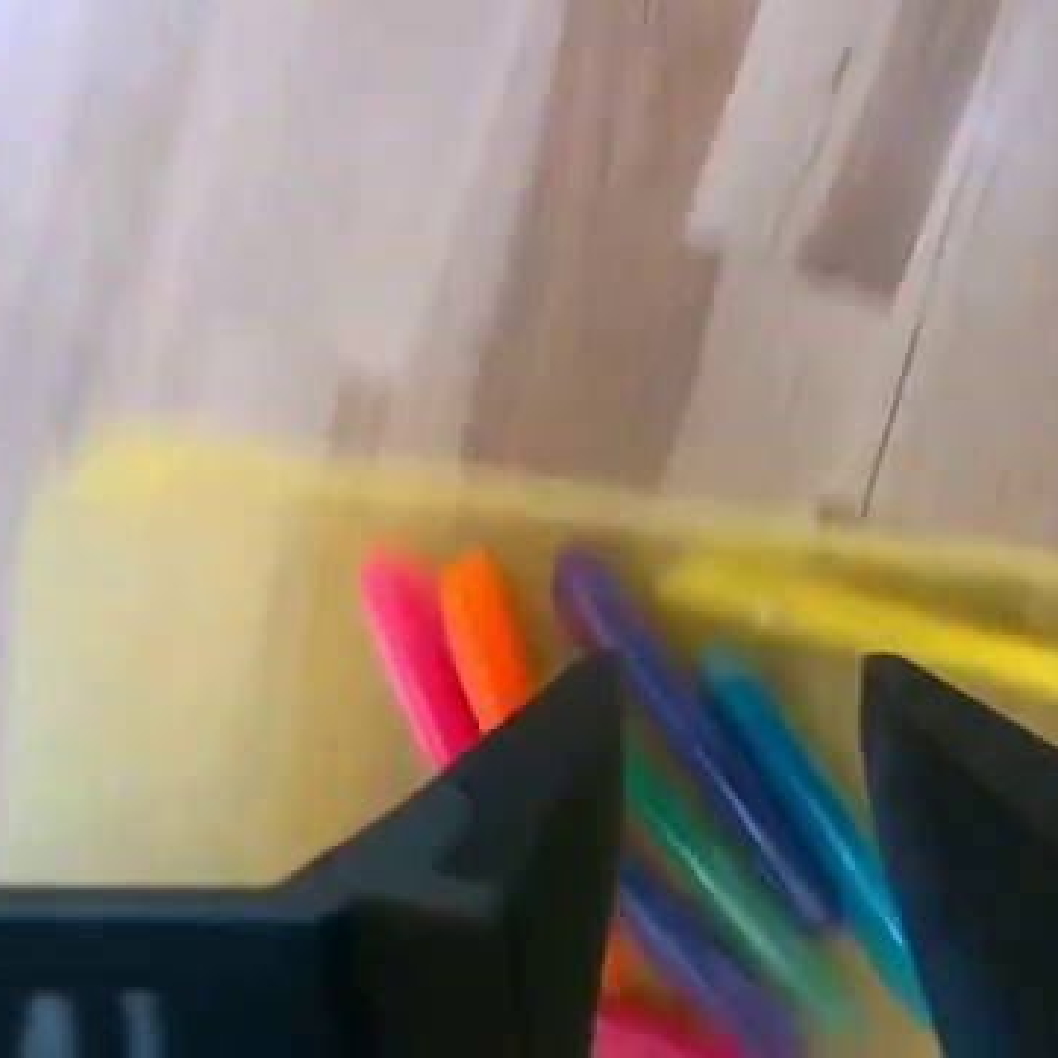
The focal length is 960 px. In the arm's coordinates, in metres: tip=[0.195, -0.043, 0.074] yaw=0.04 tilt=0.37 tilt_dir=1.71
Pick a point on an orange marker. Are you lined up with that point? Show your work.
Orange marker: pixel (474, 601)
Going straight down, the gripper lands at: (743, 642)
Offset right in the picture ≈ -0.050 m
Offset up in the picture ≈ 0.010 m
Picture right, in the arm's axes = (cos(yaw), sin(yaw)) = (cos(0.04), sin(0.04)) = (0.999, 0.040)
Picture up, in the arm's axes = (-sin(yaw), cos(yaw)) = (-0.040, 0.999)
Move = offset right × picture right + offset up × picture up = -0.050 × (0.999, 0.040) + 0.010 × (-0.040, 0.999) = (-0.050, 0.008) m
Target = tip + move = (0.195, -0.043) + (-0.050, 0.008) = (0.145, -0.035) m
Distance to move = √((-0.050)² + 0.008²) = 0.051 m
Lined up (within 0.02 m)? 0.051 ≥ 0.02, so no
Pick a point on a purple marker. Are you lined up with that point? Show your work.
Purple marker: pixel (598, 615)
Going straight down, the gripper lands at: (743, 642)
Offset right in the picture ≈ -0.029 m
Offset up in the picture ≈ 0.006 m
Picture right, in the arm's axes = (cos(yaw), sin(yaw)) = (cos(0.04), sin(0.04)) = (0.999, 0.040)
Picture up, in the arm's axes = (-sin(yaw), cos(yaw)) = (-0.040, 0.999)
Move = offset right × picture right + offset up × picture up = -0.029 × (0.999, 0.040) + 0.006 × (-0.040, 0.999) = (-0.029, 0.005) m
Target = tip + move = (0.195, -0.043) + (-0.029, 0.005) = (0.166, -0.038) m
Distance to move = √((-0.029)² + 0.005²) = 0.029 m
Lined up (within 0.02 m)? 0.029 ≥ 0.02, so no
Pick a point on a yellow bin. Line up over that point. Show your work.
Yellow bin: pixel (207, 759)
Going straight down, the gripper lands at: (743, 642)
Offset right in the picture ≈ -0.113 m
Offset up in the picture ≈ -0.024 m
Picture right, in the arm's axes = (cos(yaw), sin(yaw)) = (cos(0.04), sin(0.04)) = (0.999, 0.040)
Picture up, in the arm's axes = (-sin(yaw), cos(yaw)) = (-0.040, 0.999)
Move = offset right × picture right + offset up × picture up = -0.113 × (0.999, 0.040) + (-0.024) × (-0.040, 0.999) = (-0.112, -0.028) m
Target = tip + move = (0.195, -0.043) + (-0.112, -0.028) = (0.083, -0.071) m
Distance to move = √((-0.112)² + (-0.028)²) = 0.115 m
Lined up before the move (within 0.02 m)? 0.115 ≥ 0.02, so no
